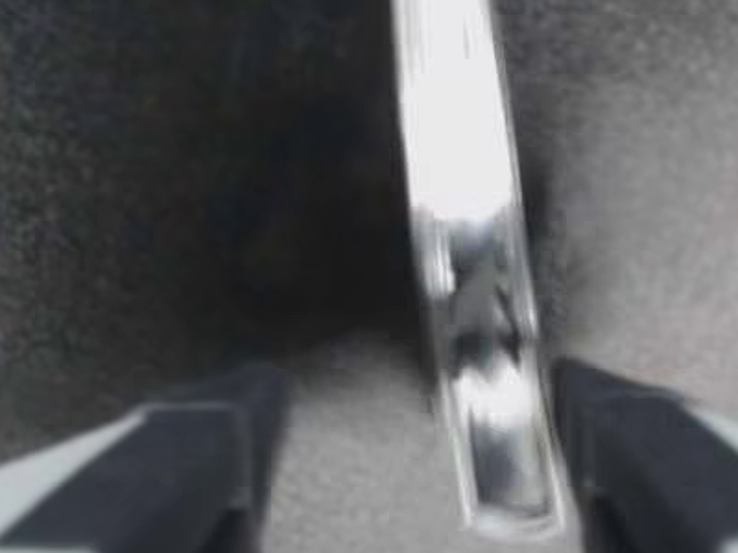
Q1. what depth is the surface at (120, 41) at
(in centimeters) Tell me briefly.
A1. Looks like 16.0 cm.

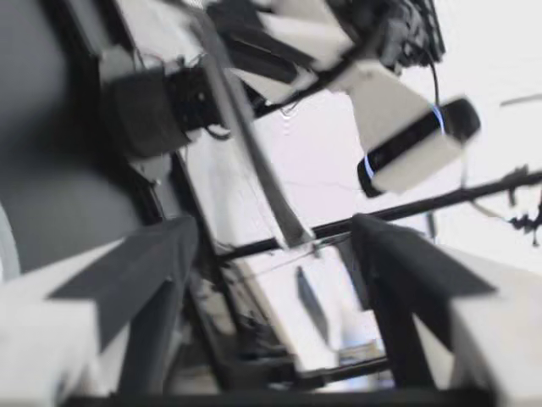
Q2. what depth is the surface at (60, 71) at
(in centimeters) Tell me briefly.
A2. Looks like 66.1 cm.

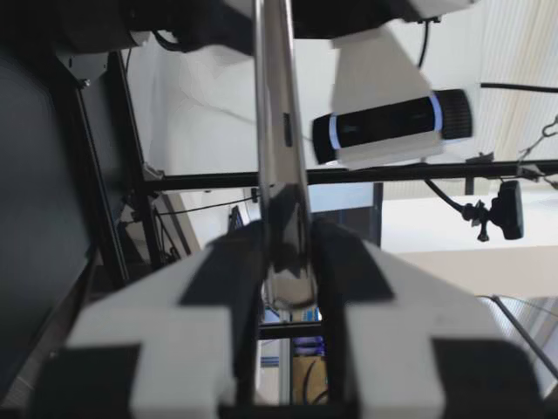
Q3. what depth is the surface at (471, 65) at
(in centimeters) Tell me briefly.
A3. Looks like 94.6 cm.

